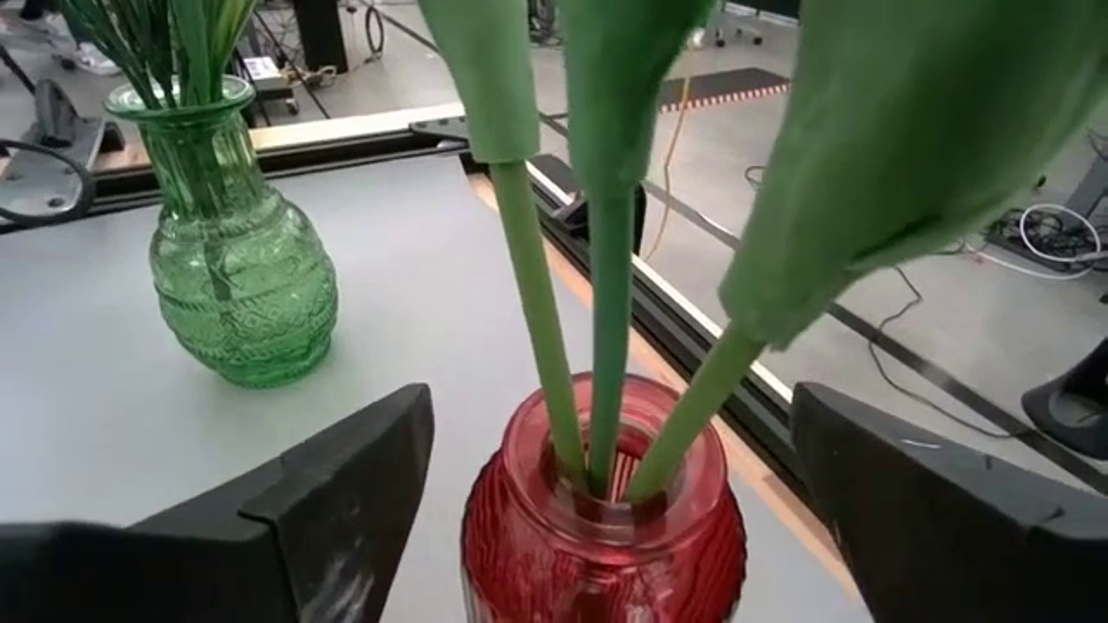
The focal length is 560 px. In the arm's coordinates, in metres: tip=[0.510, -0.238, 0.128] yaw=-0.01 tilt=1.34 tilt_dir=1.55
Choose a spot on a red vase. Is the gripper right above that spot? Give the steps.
Red vase: pixel (598, 526)
Where the gripper would land: (615, 408)
Gap right in the image ≈ -0.006 m
Gap up in the image ≈ -0.029 m
Image right, in the arm's axes = (cos(yaw), sin(yaw)) = (cos(-0.01), sin(-0.01)) = (1.000, -0.010)
Image up, in the arm's axes = (-sin(yaw), cos(yaw)) = (0.010, 1.000)
Move = gap right × image right + gap up × image up = -0.006 × (1.000, -0.010) + (-0.029) × (0.010, 1.000) = (-0.006, -0.029) m
Target = tip + move = (0.510, -0.238) + (-0.006, -0.029) = (0.504, -0.267) m
Distance to move = √((-0.006)² + (-0.029)²) = 0.030 m
Lined up (within 0.02 m)? 0.030 ≥ 0.02, so no
